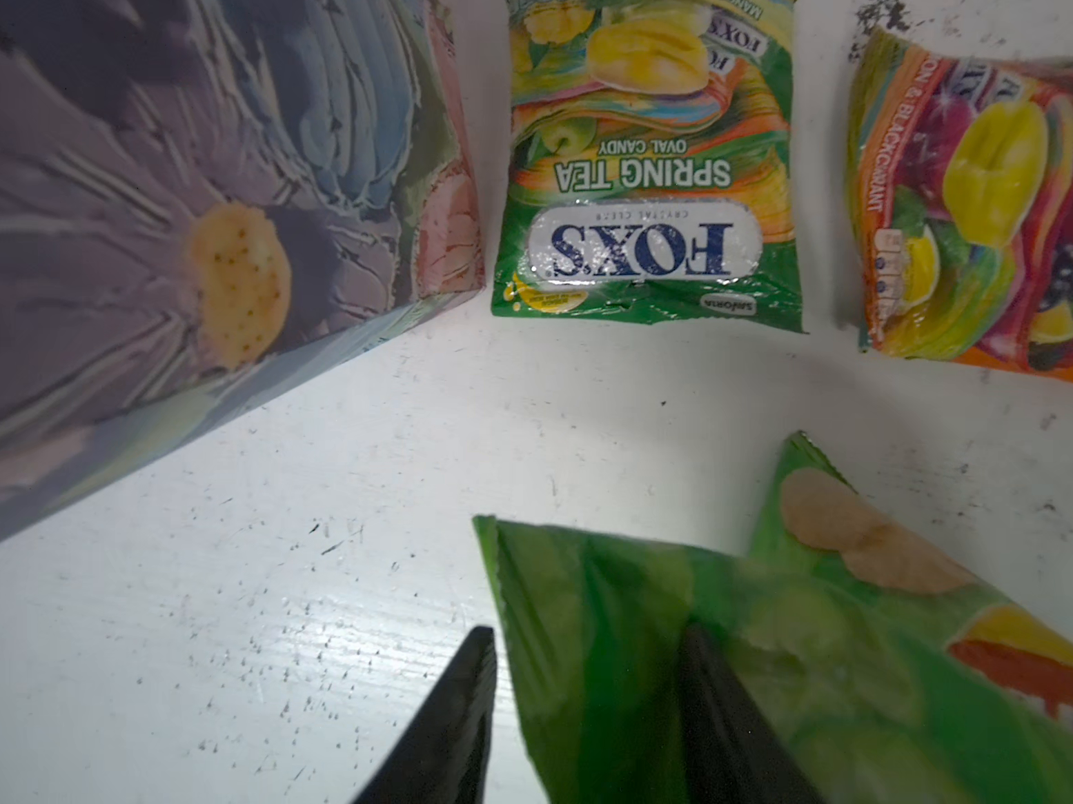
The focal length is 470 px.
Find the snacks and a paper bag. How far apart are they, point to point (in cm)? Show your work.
Snacks: at (644, 191), depth ≈ 19.0 cm
Paper bag: at (141, 264), depth ≈ 6.3 cm
Gap in the image plane ≈ 10.3 cm
Depth gap = 19.0 − 6.3 = 12.7 cm
Straight-line distance = √(gap in the image plane² + depth gap²) = √(10.3² + 12.7²) = 16.4 cm
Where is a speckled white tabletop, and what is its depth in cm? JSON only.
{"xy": [286, 549], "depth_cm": 22.0}
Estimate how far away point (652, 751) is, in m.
0.083
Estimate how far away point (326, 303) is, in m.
0.107
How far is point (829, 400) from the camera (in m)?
0.208
